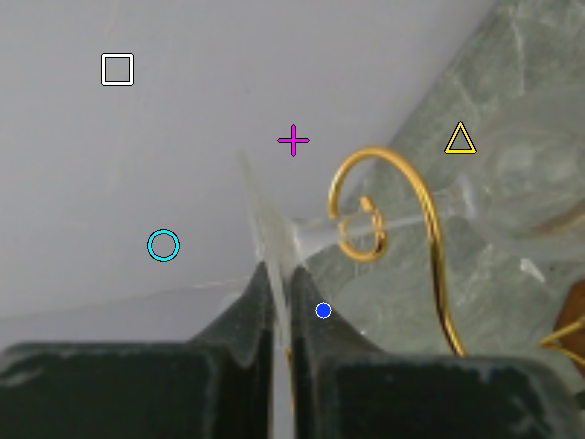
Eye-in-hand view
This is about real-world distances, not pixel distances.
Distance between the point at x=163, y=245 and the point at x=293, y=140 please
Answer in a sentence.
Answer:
The point at x=163, y=245 and the point at x=293, y=140 sit about 194mm from each other.
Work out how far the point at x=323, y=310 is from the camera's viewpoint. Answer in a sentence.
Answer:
The point at x=323, y=310 is at a depth of 99mm.
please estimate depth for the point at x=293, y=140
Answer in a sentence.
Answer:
The picture puts the point at x=293, y=140 at a depth of 420mm.
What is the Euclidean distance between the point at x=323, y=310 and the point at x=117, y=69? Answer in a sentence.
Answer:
The straight-line distance between the point at x=323, y=310 and the point at x=117, y=69 is 263mm.
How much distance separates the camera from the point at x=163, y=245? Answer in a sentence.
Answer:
The distance between the lens and the point at x=163, y=245 is 461mm.
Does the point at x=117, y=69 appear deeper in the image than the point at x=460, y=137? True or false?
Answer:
false
